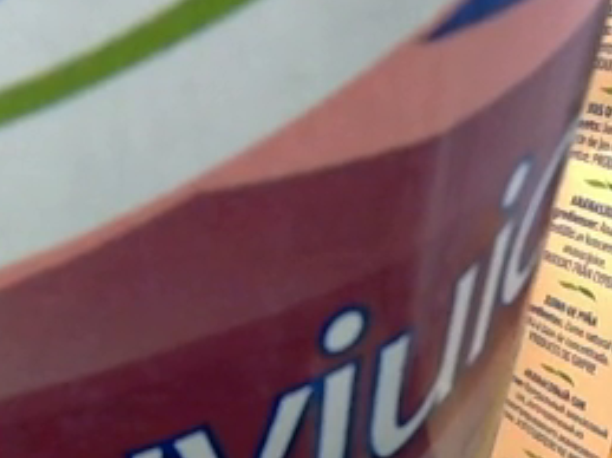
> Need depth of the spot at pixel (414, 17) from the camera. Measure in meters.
0.050
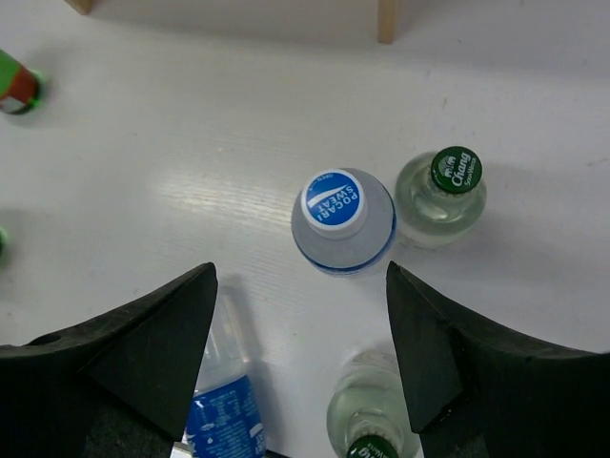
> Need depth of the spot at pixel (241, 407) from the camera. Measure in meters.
0.322
